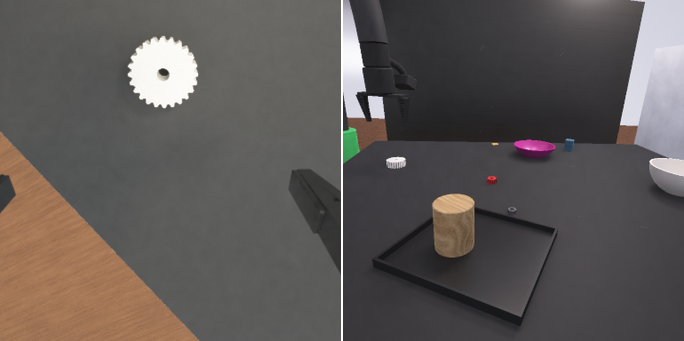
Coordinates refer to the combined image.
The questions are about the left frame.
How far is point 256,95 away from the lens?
174 mm

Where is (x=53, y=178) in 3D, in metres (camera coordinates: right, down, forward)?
(-0.089, 0.004, 0.214)

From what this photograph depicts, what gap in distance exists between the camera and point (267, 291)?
0.28 m

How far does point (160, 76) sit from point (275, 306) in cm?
26.8

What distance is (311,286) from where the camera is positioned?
27.9 centimetres

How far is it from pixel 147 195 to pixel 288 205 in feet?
0.39

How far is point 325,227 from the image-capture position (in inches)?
2.72

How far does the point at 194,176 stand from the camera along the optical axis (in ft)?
0.69

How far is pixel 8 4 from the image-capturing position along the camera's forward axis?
14.9 cm

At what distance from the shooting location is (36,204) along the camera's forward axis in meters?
1.05

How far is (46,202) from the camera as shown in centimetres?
104.4

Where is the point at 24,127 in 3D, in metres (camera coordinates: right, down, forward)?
(-0.102, -0.032, 0.191)
